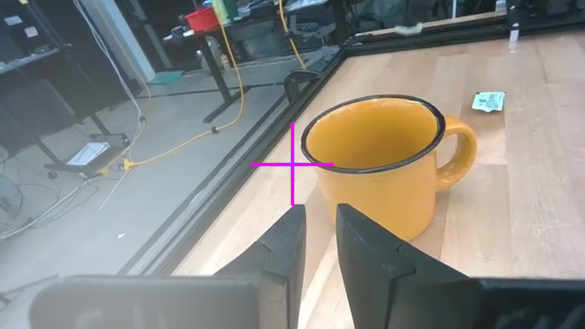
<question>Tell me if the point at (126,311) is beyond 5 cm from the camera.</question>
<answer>nope</answer>
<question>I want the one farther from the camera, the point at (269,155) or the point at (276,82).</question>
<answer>My answer is the point at (276,82).</answer>
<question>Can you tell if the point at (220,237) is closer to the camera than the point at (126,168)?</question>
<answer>yep</answer>
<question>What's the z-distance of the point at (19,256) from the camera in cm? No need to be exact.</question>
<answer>I'd estimate 203 cm.</answer>
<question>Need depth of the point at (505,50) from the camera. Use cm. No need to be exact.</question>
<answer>Approximately 50 cm.</answer>
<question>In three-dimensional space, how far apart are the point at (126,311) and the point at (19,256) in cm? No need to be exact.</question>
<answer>Just about 281 cm.</answer>
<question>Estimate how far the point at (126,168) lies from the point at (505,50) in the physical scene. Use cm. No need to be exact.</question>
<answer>Around 286 cm.</answer>
